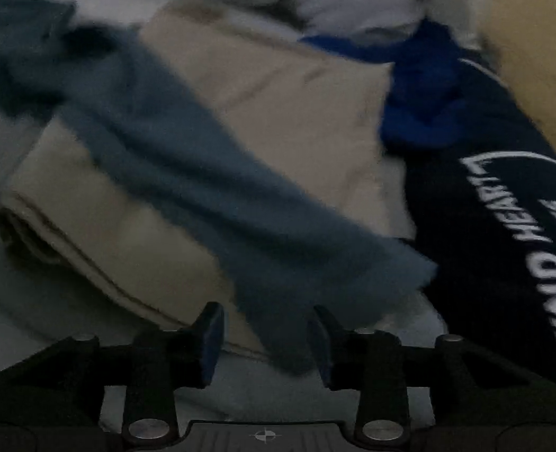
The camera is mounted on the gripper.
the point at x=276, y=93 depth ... 28.1 cm
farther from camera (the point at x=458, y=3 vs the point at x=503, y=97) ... the point at x=458, y=3
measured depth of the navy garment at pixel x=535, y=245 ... 26.0 cm
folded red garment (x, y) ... not in frame
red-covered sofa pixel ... red-covered sofa not visible
